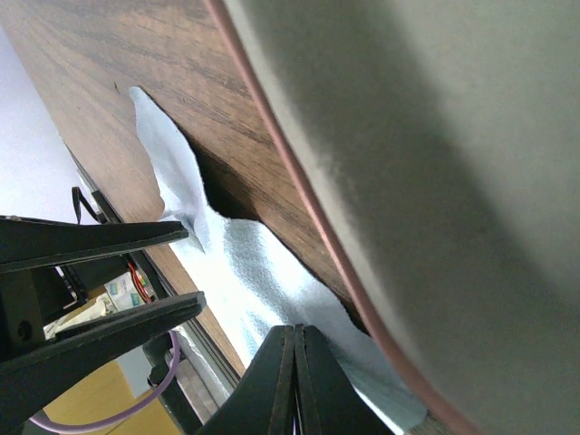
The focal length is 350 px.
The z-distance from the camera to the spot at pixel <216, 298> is 13.9cm.
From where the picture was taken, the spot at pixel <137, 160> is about 17.7cm away.
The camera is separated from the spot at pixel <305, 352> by 7.7cm.
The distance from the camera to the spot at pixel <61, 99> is 32.2cm.
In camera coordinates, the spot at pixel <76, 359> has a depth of 9.9cm.
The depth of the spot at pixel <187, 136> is 10.1cm.
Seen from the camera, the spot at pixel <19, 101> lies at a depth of 54.9cm.
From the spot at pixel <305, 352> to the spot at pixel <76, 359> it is 6.8cm.
